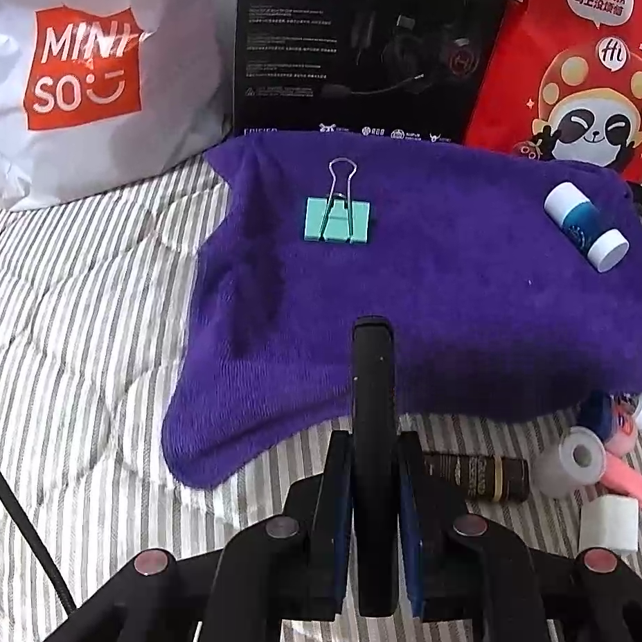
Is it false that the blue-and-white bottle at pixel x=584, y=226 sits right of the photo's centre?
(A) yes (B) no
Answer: B
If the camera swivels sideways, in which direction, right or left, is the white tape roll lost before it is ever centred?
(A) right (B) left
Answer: B
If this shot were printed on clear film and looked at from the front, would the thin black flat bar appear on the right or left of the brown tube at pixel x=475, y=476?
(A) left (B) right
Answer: A
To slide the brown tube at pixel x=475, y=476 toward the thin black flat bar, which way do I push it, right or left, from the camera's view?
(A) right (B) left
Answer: B
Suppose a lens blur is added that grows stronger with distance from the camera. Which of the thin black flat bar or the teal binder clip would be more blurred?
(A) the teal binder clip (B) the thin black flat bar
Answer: A
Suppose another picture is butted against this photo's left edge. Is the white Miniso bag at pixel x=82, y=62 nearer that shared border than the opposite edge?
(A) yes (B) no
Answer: A
